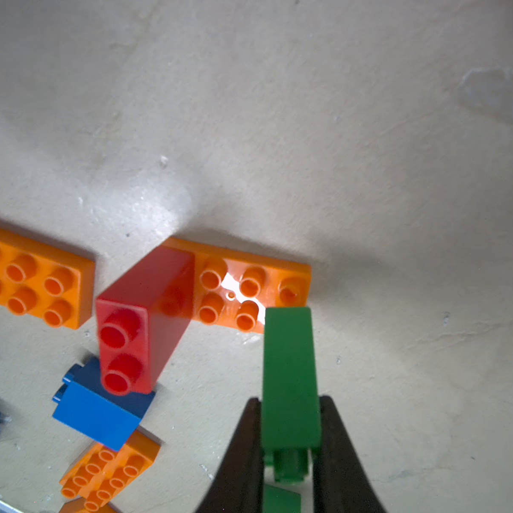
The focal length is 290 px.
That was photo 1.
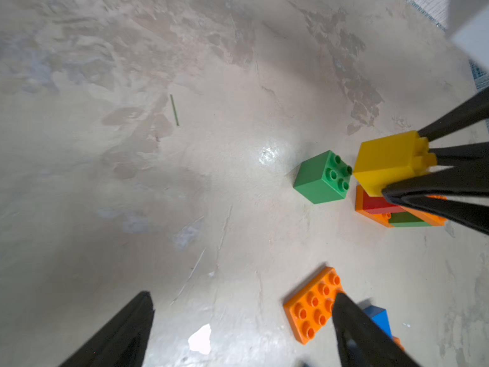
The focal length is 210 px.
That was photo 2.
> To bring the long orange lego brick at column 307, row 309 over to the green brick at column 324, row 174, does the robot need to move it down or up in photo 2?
Up.
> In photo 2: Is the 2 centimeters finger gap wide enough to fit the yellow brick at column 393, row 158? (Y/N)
N.
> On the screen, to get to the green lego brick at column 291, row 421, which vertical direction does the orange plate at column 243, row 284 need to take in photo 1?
Down.
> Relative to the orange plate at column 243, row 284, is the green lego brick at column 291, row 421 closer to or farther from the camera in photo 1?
Closer.
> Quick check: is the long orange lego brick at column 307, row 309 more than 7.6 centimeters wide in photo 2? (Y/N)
N.
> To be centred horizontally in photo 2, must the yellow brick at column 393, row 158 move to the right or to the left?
Left.
